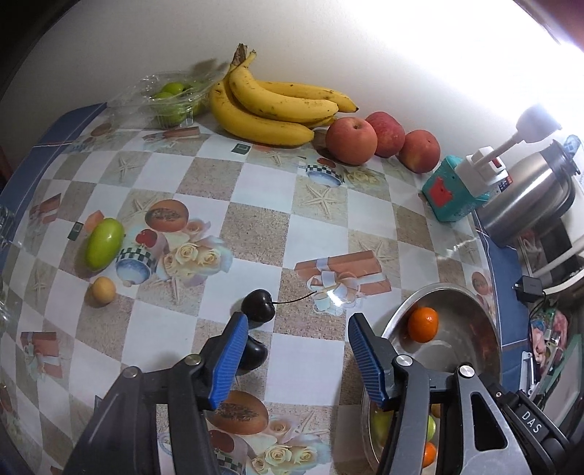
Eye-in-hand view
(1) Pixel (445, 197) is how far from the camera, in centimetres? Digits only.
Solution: 26.9
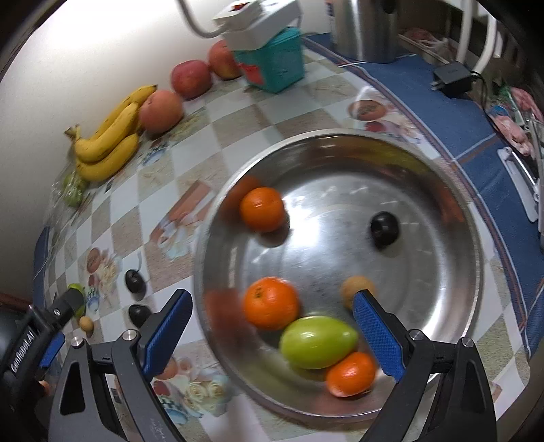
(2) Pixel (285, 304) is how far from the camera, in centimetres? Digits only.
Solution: 13.2
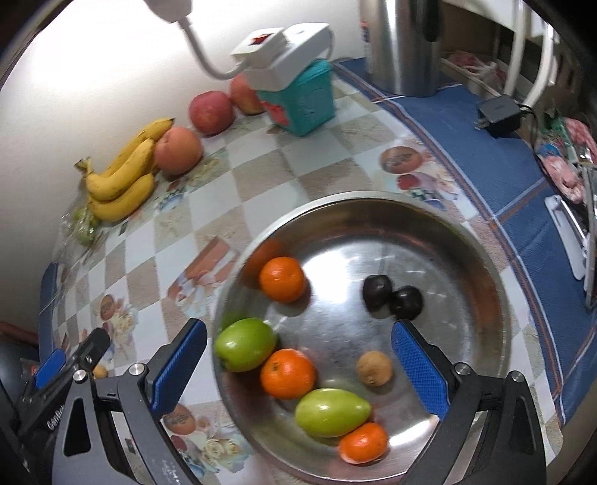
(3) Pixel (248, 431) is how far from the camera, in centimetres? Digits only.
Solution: 13.2
